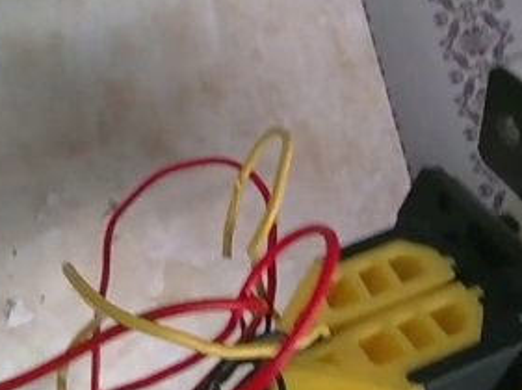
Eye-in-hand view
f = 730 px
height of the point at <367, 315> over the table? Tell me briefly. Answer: The point at <367, 315> is 7.0 in above the table.
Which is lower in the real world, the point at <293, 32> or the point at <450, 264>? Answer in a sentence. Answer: Of the point at <293, 32> and the point at <450, 264>, the point at <293, 32> is lower.
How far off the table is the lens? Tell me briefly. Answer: The lens's height over the table is 10.9 in.
